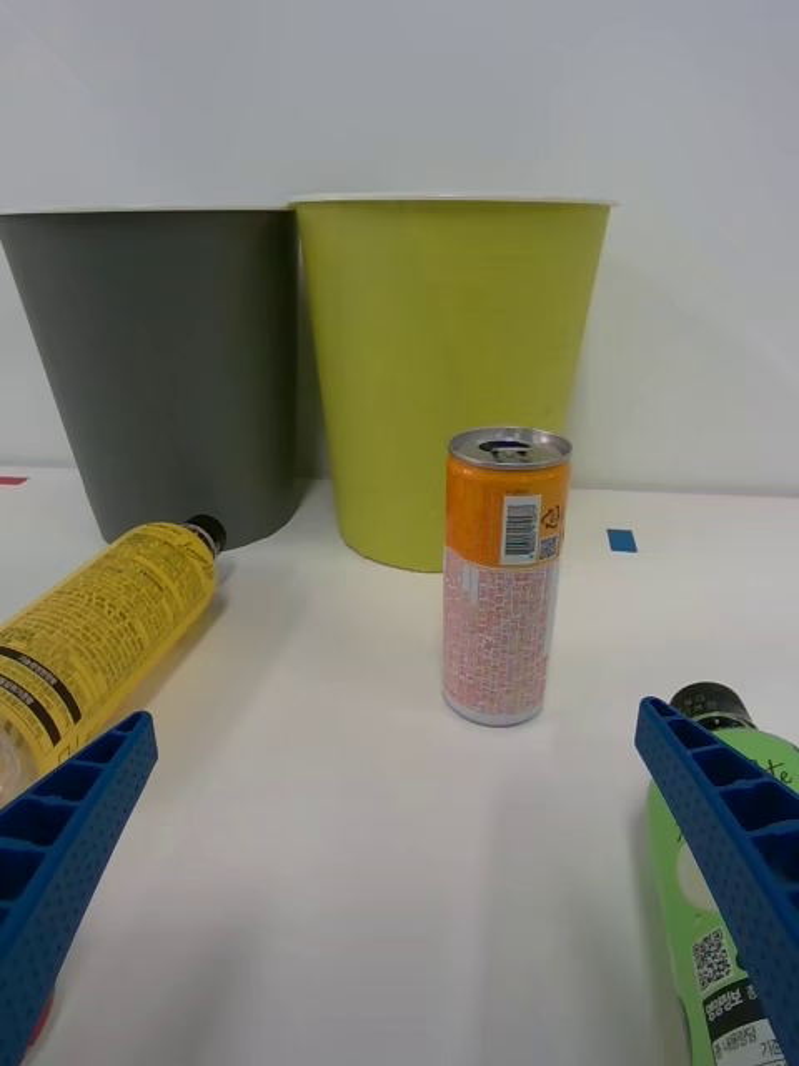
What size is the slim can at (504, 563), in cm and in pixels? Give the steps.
Actual size ≈ 13.9 cm
Edges: (500, 727), (509, 429)
Apparent size = √((509 - 500)² + (727 - 429)²) = 298 px
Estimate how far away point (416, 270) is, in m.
0.348
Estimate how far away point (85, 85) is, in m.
0.497
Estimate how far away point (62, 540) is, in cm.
49.6
